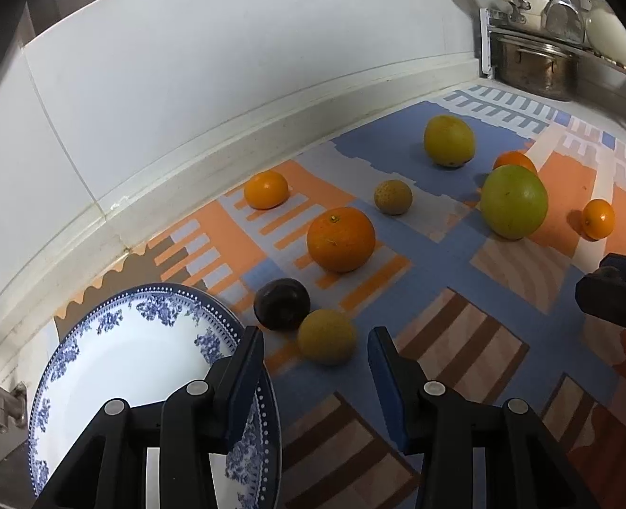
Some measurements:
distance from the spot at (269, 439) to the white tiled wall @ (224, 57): 308 mm.
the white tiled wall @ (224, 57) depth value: 229 mm.
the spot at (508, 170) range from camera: 148 mm.
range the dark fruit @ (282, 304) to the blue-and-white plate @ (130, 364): 115 mm.
